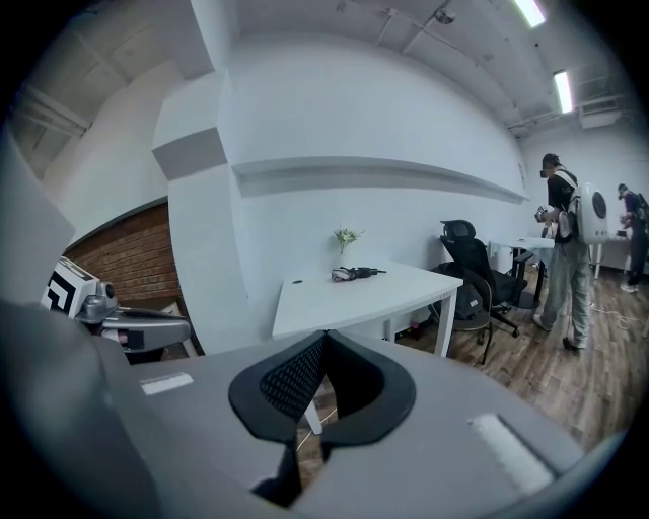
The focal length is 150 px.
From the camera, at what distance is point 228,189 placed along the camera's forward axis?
2.276ft

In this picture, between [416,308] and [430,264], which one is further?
[430,264]

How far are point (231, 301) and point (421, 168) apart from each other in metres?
1.659

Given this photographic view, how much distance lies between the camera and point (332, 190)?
0.995m

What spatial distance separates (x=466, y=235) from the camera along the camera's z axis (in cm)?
85.3

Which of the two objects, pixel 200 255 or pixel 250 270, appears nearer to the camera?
pixel 200 255

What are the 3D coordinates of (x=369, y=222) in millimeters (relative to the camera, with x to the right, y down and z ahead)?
(316, -248, 1069)

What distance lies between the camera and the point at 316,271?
102.6cm

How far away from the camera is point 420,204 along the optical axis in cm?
114.9

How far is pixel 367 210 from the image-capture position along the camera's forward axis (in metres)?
1.057

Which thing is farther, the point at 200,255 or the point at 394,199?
the point at 394,199

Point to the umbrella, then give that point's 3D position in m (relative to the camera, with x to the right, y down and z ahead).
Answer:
(355, 273), at (0.161, 0.089, 0.818)

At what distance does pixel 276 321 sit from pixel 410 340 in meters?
1.336

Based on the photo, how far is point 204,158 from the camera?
0.615m

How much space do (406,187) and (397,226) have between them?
0.352 metres

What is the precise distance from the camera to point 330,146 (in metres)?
0.806

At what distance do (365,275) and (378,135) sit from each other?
951mm

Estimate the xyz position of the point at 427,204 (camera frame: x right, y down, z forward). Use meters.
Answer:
(0.894, -0.463, 1.167)
